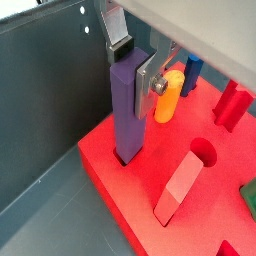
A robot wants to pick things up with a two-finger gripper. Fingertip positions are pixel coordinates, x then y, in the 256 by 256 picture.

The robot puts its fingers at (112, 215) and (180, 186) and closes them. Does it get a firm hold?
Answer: No

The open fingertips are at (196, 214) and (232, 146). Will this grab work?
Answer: No

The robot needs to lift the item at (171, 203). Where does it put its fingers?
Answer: [[159, 175], [191, 211]]

